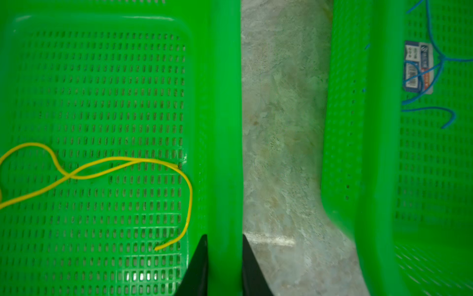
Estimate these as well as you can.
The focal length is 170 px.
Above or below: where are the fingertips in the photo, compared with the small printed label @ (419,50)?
Below.
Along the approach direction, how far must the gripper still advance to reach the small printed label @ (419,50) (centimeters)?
15.3 cm.
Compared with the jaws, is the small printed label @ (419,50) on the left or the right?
Right.
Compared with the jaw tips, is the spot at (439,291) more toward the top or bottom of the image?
Bottom.
